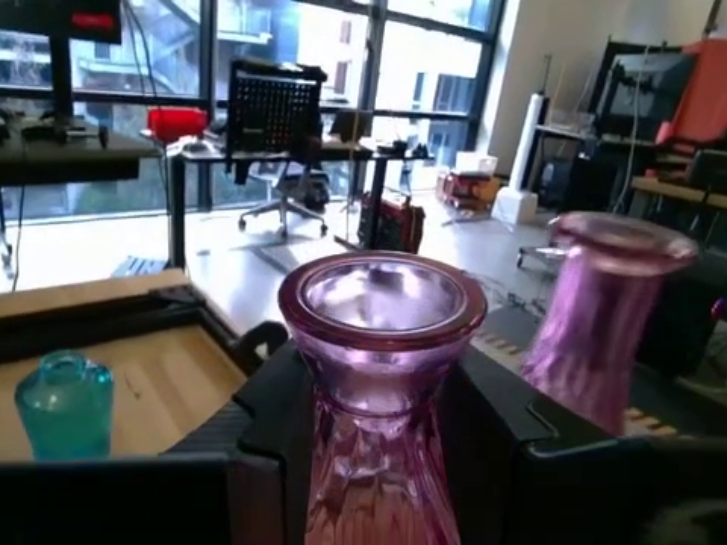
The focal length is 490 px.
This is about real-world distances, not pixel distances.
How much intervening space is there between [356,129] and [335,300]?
287.8 centimetres

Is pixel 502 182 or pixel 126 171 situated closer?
pixel 126 171

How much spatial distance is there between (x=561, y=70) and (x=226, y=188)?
3654mm

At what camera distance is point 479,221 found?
4.58 meters

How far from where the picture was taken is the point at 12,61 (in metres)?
2.65

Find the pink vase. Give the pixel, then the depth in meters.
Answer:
(379, 380), 0.081 meters

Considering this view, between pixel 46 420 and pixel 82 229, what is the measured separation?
317.6 centimetres

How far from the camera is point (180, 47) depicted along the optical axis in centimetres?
326.6

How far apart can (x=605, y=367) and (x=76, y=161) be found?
93.4cm

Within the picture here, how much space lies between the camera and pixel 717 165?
2.40 metres

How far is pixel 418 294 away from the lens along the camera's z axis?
0.10 m

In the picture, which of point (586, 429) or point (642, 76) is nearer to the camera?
point (586, 429)

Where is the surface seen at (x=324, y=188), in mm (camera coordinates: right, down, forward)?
(-296, -626, 3647)

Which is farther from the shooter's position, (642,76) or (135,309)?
(642,76)

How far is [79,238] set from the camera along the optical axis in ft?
9.54

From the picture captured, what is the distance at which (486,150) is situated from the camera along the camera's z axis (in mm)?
5238

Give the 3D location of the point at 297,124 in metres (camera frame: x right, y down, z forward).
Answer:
(-0.315, -0.695, 2.292)

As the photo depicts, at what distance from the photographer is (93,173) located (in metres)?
0.87
